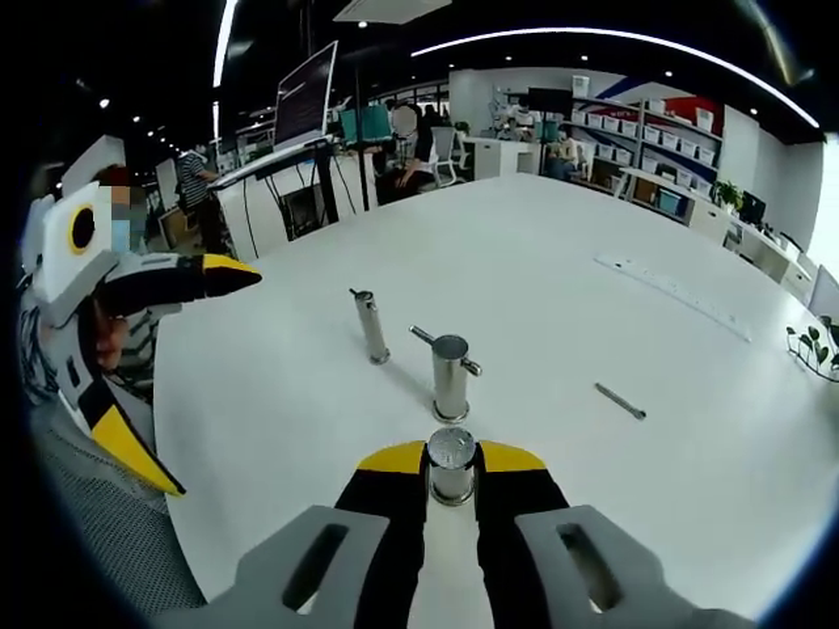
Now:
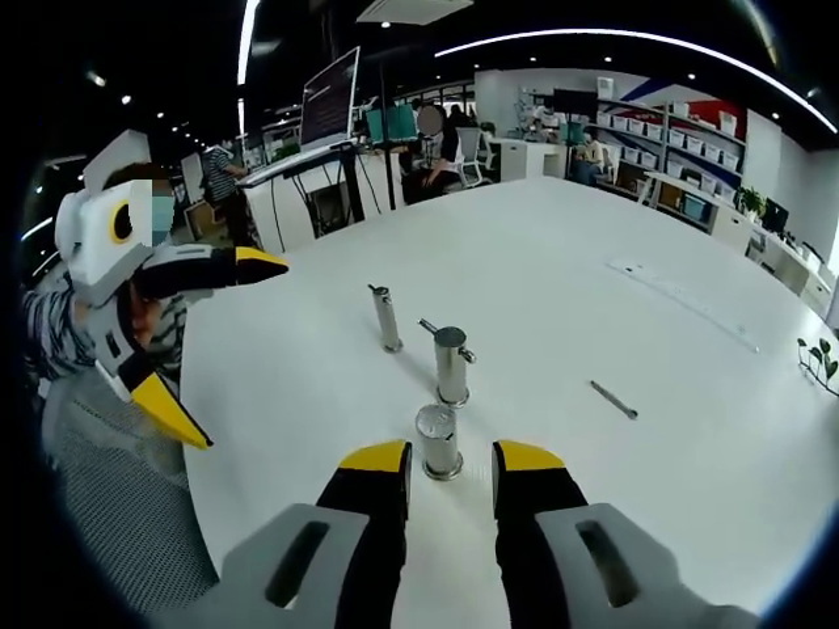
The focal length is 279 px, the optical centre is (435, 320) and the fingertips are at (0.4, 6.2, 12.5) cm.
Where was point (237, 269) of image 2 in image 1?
[205, 279]
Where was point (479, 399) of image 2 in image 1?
[480, 410]
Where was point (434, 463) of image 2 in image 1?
[446, 489]
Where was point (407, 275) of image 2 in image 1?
[387, 280]
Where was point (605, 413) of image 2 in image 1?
[612, 416]
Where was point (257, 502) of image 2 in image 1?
[245, 527]
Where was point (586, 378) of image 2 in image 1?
[589, 380]
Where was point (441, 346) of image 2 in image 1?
[440, 357]
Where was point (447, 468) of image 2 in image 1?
[459, 493]
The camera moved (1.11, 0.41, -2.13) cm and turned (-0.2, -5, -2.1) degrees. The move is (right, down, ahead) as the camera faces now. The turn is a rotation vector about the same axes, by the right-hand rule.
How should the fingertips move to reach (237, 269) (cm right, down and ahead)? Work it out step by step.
Same point in image 1: (205, 279)
Lens distortion: too large to triangulate
Depth by eye ~ 17.2 cm
Right of the camera ~ -15.3 cm
Down from the camera ~ -4.0 cm
From the fingertips = (right, down, depth) - fingertips = (-15.3, -4.0, 17.2) - (0.4, 6.2, 12.5) = (-15.7, -10.2, 4.7) cm
Is that point where the fingertips would close? no
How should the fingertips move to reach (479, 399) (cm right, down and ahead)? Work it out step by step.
Same point in image 1: (480, 410)
Lens distortion: small
Corrected for the turn = (480, 410) rotated by (0.2, 5, 2.1) degrees = (502, 413)
Shift in x = 502 - 479 = 23 px
Pixels from centre = 502 - 435 = 67 px
Depth = (focal length * move right - pixels from centre * move ahead) / shift = (279 * 1.11 - 67 * (-2.13)) / 23 = (309.69 - (-142.71)) / 23 = 452.4 / 23 = 19.7 cm
Right of the camera ~ 3.2 cm
Down from the camera ~ 5.8 cm
From the fingertips = (right, down, depth) - fingertips = (3.2, 5.8, 19.7) - (0.4, 6.2, 12.5) = (2.8, -0.4, 7.2) cm
Is that point where the fingertips would close? no
